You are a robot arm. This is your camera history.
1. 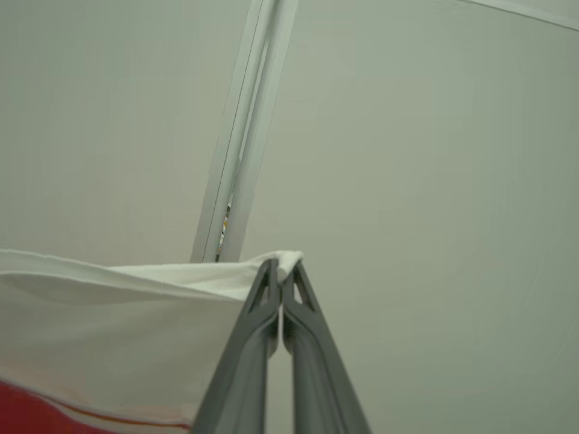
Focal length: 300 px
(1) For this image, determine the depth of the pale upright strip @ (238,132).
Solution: Its depth is about 49.9 centimeters.
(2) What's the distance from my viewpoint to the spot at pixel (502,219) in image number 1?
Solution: It's roughly 49.9 centimeters from the lens.
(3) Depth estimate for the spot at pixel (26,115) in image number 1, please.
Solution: Around 48.3 centimeters.
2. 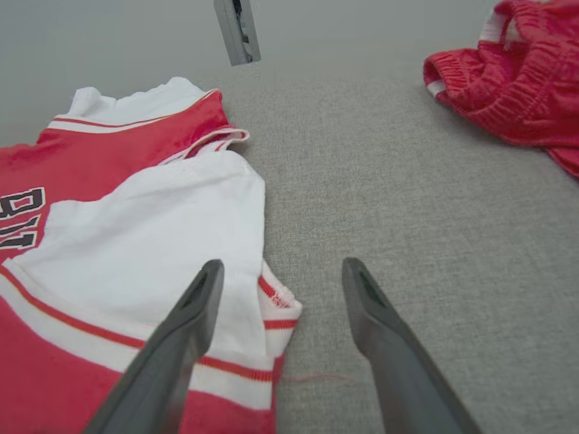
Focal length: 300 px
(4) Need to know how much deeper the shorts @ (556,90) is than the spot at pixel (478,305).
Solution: The gap is 3.6 centimeters.
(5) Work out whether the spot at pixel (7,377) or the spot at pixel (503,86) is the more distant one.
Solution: I think the spot at pixel (503,86).
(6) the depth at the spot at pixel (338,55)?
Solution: The camera is 32.0 centimeters from the spot at pixel (338,55).
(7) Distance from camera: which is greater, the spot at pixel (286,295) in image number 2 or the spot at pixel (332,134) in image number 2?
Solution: Looks like the spot at pixel (332,134) in image number 2.
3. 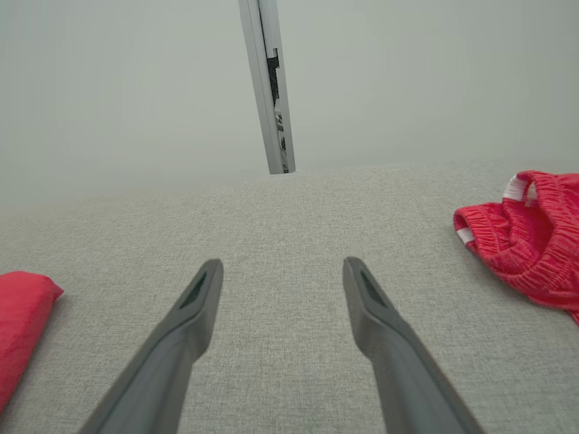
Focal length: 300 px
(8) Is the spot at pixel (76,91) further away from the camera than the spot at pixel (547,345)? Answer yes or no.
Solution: yes
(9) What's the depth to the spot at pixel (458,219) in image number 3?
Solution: The depth is 26.0 centimeters.
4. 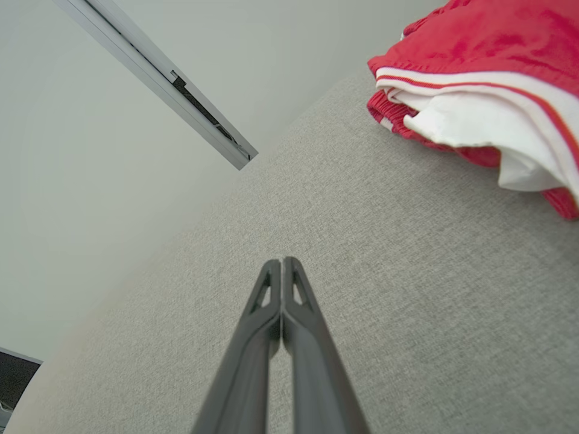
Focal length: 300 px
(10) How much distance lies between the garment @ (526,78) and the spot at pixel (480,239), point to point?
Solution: I'd say 7.3 centimeters.
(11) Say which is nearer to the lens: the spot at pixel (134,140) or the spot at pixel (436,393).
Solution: the spot at pixel (436,393)
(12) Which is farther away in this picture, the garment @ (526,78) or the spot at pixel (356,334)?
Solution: The spot at pixel (356,334) is deeper.
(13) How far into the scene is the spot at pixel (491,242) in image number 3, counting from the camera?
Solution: It's about 21.7 centimeters away.
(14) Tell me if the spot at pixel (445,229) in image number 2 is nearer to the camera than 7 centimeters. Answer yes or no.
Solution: no
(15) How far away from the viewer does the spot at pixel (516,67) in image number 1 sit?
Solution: Somewhere near 53.9 centimeters.
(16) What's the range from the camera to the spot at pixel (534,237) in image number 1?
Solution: It's 49.7 centimeters away.
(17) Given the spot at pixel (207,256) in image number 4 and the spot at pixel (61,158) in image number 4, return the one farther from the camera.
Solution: The more distant is the spot at pixel (61,158) in image number 4.
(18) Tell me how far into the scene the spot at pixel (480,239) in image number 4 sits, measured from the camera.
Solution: About 15.0 centimeters.
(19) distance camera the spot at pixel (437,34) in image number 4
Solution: Close to 19.2 centimeters.
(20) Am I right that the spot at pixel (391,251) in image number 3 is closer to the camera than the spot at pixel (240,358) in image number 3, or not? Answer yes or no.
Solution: no
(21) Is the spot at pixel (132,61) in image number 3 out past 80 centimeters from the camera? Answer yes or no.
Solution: no
